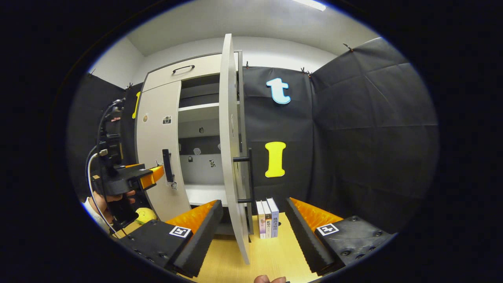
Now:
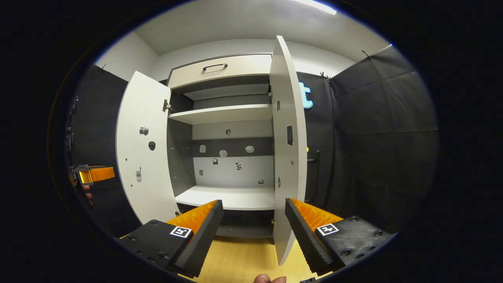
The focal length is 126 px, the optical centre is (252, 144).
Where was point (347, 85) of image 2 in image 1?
[327, 79]
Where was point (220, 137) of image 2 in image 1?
[194, 135]
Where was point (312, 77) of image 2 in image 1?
[292, 73]
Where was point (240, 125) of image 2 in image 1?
[212, 124]
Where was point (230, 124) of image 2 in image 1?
[202, 122]
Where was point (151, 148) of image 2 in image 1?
moved
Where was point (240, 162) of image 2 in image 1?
[213, 160]
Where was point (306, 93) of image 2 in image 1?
[284, 89]
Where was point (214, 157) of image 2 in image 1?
[189, 155]
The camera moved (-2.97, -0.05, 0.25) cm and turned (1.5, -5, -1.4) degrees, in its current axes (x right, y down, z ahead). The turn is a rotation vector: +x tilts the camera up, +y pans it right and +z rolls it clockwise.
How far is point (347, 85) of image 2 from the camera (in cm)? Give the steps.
In image 1: (327, 79)
Lens distortion: too large to triangulate
Estimated depth ≈ 20.5 cm
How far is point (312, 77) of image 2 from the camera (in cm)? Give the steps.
In image 1: (292, 73)
Lens distortion: too large to triangulate
Estimated depth ≈ 28.8 cm
